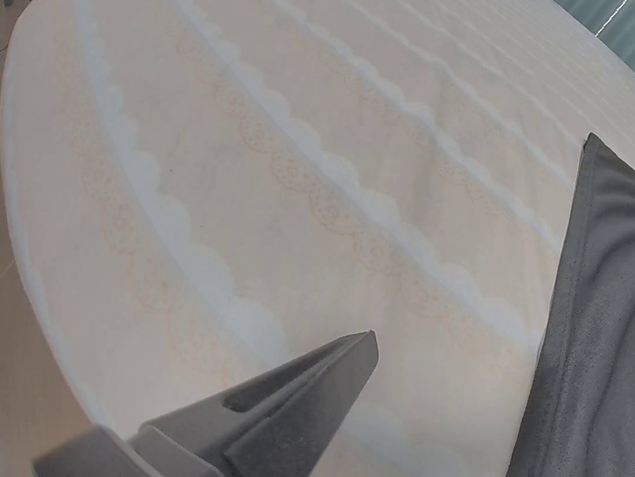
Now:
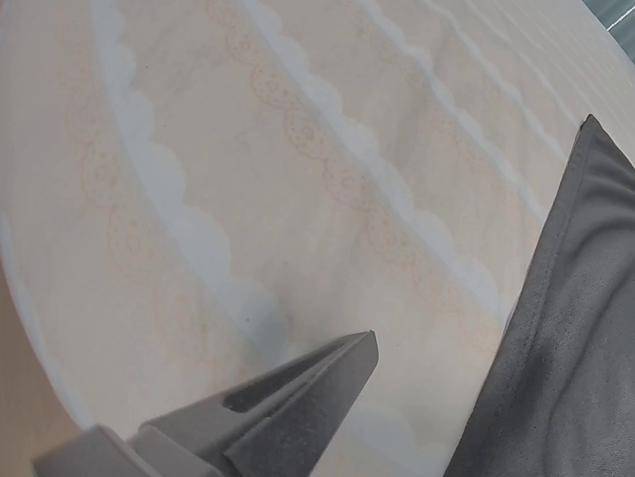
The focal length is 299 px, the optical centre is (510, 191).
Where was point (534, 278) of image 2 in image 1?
[558, 307]
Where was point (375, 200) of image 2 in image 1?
[404, 263]
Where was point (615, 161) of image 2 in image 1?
[621, 175]
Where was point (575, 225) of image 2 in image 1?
[591, 248]
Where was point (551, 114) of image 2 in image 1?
[553, 141]
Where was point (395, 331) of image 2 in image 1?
[438, 378]
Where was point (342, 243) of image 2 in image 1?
[381, 308]
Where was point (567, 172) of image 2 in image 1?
[576, 197]
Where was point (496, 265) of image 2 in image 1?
[521, 302]
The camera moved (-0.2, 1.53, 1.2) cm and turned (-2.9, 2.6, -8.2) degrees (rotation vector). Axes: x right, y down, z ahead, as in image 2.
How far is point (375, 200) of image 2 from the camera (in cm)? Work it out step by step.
Match in image 1: (404, 263)
Lens distortion: too large to triangulate
Estimated depth ≈ 12.2 cm
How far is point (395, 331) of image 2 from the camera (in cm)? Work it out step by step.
Match in image 1: (438, 378)
Lens distortion: too large to triangulate
Estimated depth ≈ 10.3 cm
